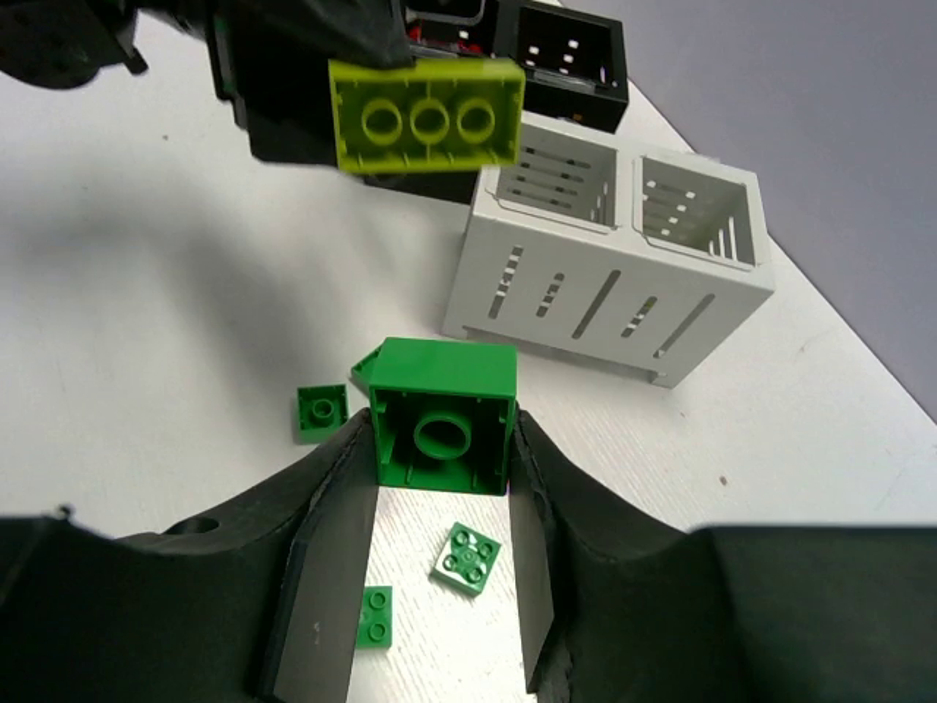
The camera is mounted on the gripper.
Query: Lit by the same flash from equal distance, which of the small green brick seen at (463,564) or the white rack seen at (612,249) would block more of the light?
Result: The white rack.
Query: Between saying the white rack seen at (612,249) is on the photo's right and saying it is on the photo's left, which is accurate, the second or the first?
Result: The first.
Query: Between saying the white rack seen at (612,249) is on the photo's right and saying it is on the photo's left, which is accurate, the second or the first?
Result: The first.
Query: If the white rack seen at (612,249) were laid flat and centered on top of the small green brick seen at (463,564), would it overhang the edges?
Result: Yes.
